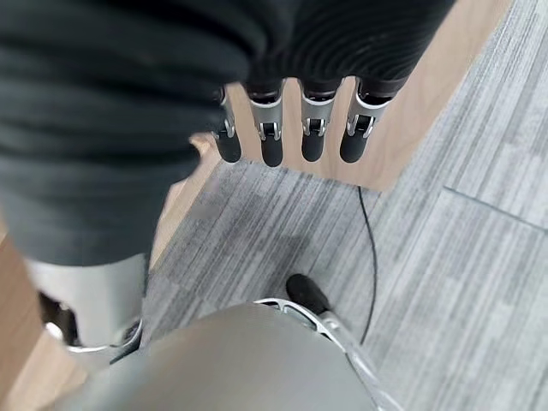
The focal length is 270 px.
<question>What's the z-distance of the spot at pixel column 16, row 140 from the camera? Tell me briefly.</question>
<answer>Somewhere near 44 millimeters.</answer>
<question>What is the distance between the camera and the spot at pixel column 42, row 386? Tell me briefly.</question>
<answer>About 592 millimeters.</answer>
<question>The spot at pixel column 15, row 138 or the spot at pixel column 344, row 265, farther from camera? Tell me briefly.</question>
<answer>The spot at pixel column 344, row 265 sits farther back.</answer>
<question>What's the straight distance from the spot at pixel column 244, row 18 over to the spot at pixel column 16, row 140? Tell me briefly.</question>
<answer>Straight line: 44 millimeters.</answer>
